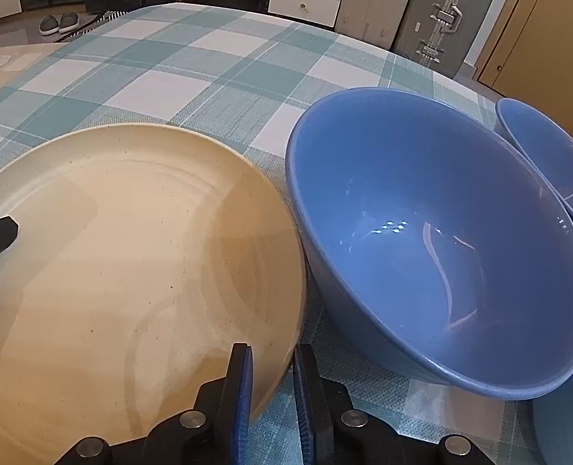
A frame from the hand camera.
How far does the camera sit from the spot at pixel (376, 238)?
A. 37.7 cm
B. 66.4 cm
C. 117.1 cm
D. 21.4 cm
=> D.
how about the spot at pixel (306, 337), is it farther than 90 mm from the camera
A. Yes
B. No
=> A.
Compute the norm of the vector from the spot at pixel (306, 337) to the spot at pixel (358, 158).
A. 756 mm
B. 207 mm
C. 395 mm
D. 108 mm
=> D.
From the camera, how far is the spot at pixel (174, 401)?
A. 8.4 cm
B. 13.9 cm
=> B.
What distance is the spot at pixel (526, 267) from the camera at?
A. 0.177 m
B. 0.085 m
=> A.
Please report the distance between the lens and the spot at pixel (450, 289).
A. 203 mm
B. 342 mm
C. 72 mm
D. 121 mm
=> A.
